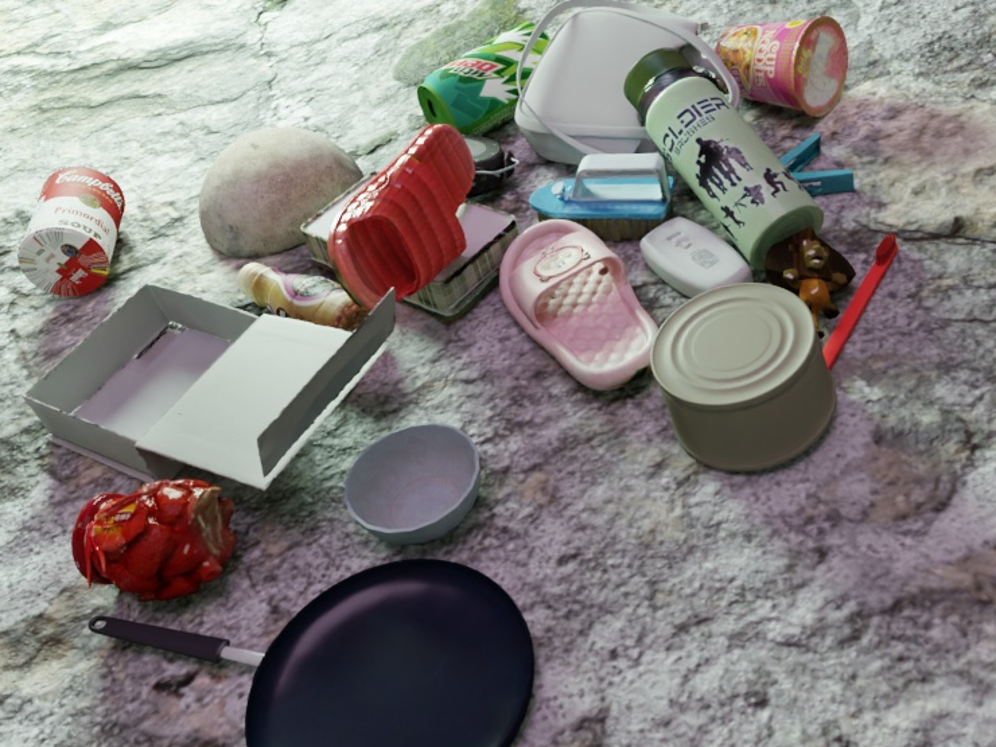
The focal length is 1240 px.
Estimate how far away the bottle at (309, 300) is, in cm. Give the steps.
Edge pixels: (238, 281), (366, 311)
Physical size parallel to the image plane ~ 12.0 cm
Size in the image = sqrt((366 - 238)**2 + (311 - 281)**2) = 131 px
Distance = focal length * physical size / size in the image = 1240 * 12.0 / 131 = 113.6 cm
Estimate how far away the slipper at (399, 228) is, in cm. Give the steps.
Edge pixels: (342, 281), (472, 158)
Physical size parallel to the image plane ~ 15.6 cm
Size in the image = sqrt((472 - 342)**2 + (281 - 158)**2) = 179 px
Distance = focal length * physical size / size in the image = 1240 * 15.6 / 179 = 108.1 cm
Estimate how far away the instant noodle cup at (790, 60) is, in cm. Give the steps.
Edge pixels: (717, 52), (848, 53)
Physical size parallel to the image plane ~ 13.1 cm
Size in the image = sqrt((848 - 717)**2 + (53 - 52)**2) = 131 px
Distance = focal length * physical size / size in the image = 1240 * 13.1 / 131 = 124.0 cm
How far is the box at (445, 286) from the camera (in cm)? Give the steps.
Edge pixels: (327, 205), (495, 279)
Physical size parallel to the image plane ~ 17.6 cm
Size in the image = sqrt((495 - 327)**2 + (279 - 205)**2) = 184 px
Distance = focal length * physical size / size in the image = 1240 * 17.6 / 184 = 118.6 cm
